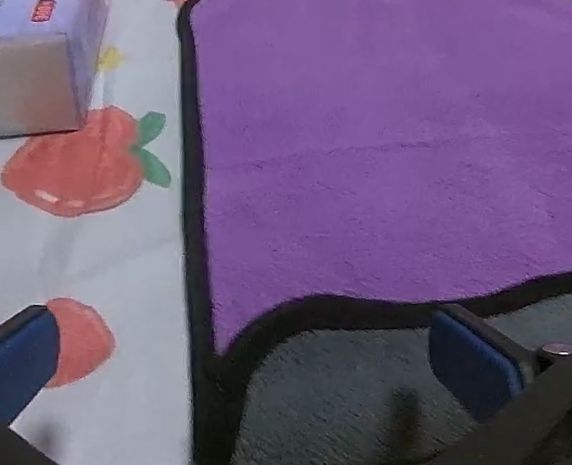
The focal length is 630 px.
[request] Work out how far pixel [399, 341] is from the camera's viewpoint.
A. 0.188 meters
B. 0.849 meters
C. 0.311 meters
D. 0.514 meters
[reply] A
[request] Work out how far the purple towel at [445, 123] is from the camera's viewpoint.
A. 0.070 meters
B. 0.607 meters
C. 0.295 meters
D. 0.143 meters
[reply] C
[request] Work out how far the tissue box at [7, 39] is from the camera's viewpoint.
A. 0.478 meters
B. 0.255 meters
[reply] B
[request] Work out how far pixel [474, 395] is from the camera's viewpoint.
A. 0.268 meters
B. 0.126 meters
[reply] B
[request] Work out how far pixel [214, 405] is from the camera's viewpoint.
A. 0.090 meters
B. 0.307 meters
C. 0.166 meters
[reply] C
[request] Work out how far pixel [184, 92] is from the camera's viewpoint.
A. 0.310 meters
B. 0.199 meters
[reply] A
